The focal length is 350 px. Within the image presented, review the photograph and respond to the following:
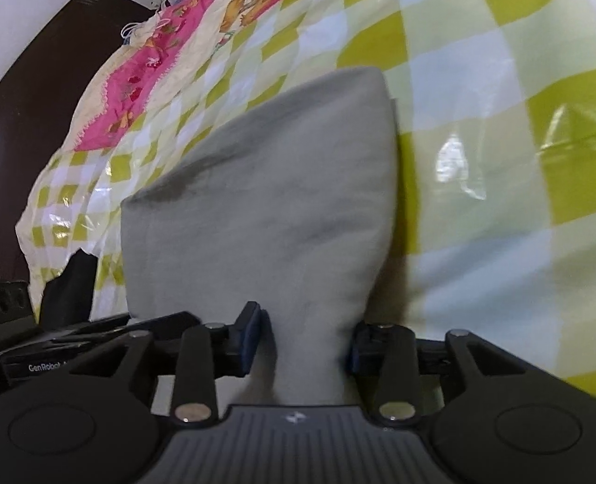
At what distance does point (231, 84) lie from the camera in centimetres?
36.2

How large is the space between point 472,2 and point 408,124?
3.73 inches

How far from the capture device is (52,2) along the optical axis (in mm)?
987

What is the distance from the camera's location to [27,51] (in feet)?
2.975

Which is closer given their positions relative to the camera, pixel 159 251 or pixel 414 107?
pixel 414 107

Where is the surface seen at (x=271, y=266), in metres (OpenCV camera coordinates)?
(-0.011, 0.010, 0.144)

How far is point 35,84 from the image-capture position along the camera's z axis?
3.055 feet

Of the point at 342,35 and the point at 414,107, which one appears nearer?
the point at 414,107

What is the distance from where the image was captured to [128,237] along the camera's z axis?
0.227m

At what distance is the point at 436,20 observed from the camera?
0.533ft

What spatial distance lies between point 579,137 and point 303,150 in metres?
0.113

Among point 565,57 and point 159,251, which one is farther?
point 159,251

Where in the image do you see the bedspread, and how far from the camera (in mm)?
[508,101], 116 mm

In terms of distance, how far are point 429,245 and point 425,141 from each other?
0.163ft

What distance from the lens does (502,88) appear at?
120 mm

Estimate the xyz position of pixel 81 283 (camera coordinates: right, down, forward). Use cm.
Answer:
(-35.1, 7.1, 48.2)

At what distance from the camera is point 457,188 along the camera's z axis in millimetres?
125

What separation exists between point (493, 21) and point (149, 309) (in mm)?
265
